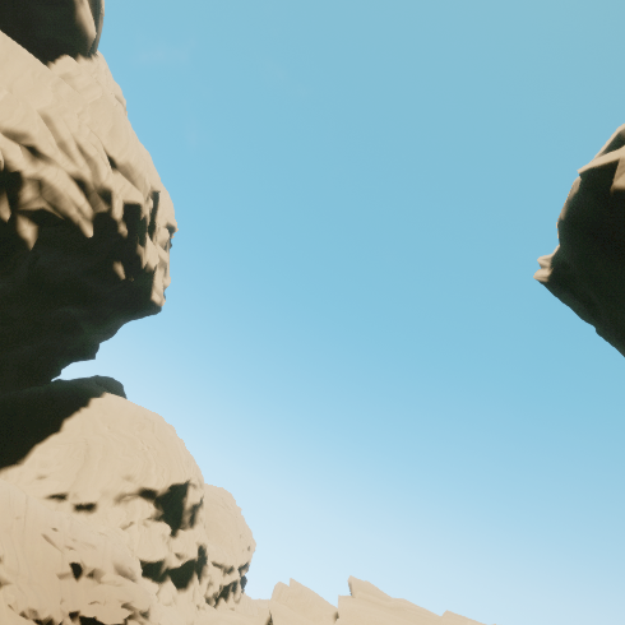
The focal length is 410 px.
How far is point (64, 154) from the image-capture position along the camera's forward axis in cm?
2556

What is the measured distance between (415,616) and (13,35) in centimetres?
4271

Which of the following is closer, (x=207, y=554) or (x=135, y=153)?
(x=135, y=153)

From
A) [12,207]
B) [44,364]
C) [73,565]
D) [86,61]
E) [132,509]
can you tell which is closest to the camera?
[73,565]

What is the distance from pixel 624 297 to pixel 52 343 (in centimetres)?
3897

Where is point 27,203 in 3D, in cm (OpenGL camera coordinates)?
(-1645, 619, -2238)

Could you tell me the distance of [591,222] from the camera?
14.9m

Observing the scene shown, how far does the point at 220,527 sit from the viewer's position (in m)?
52.6

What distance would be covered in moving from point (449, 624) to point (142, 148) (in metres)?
47.9

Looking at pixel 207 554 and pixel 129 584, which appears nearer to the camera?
pixel 129 584

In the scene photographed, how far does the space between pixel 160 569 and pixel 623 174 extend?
34.6 metres

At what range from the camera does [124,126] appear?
36091 mm

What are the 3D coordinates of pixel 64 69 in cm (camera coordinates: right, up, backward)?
(-2049, 1974, -3293)

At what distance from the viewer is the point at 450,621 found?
7.84 metres

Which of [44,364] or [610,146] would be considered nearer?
[610,146]

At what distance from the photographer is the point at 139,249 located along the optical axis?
36.9 metres

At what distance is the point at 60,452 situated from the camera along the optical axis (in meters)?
25.5

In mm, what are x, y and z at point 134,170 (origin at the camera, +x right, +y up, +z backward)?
(-15524, 12097, -34625)

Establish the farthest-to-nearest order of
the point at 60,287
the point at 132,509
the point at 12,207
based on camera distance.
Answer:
the point at 60,287 > the point at 132,509 > the point at 12,207

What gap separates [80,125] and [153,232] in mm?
17769

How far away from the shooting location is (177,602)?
103 feet

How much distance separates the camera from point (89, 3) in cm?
3766

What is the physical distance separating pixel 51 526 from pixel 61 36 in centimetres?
3987
